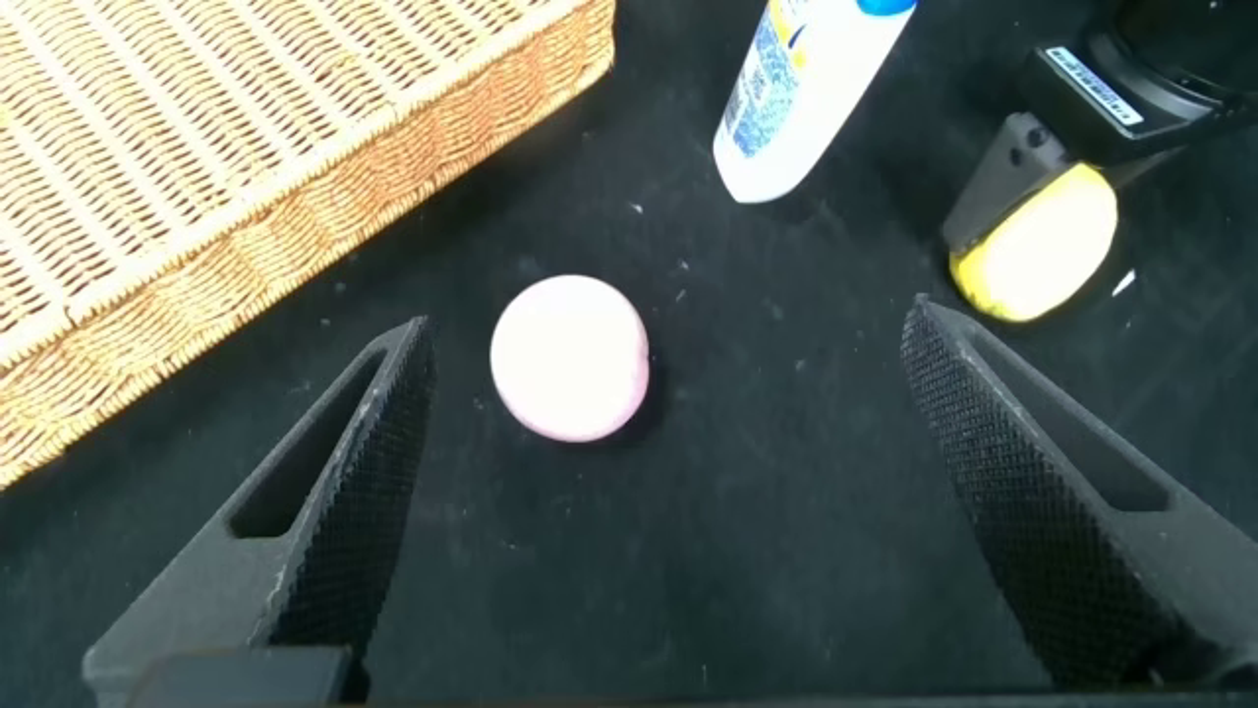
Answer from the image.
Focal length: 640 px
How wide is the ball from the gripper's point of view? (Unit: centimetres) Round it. Roughly 6 cm
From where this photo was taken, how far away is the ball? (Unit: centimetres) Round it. Roughly 25 cm
